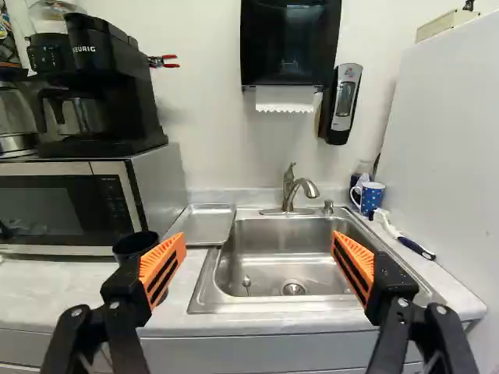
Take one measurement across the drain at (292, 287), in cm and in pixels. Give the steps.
Physical span: about 8.5 cm
Edge pixels: (283, 287), (304, 287)
Span in the image = 304 - 283 = 21 px
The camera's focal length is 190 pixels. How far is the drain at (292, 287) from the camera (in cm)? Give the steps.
Depth = focal length * physical span / span in the image = 190 * 8.5 / 21 = 76.9 cm
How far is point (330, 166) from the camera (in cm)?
92.0
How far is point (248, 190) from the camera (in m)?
0.935
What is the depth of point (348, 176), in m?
0.941
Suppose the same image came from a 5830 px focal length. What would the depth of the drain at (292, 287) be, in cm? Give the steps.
Depth = focal length * physical span / span in the image = 5830 * 8.5 / 21 = 2359.8 cm
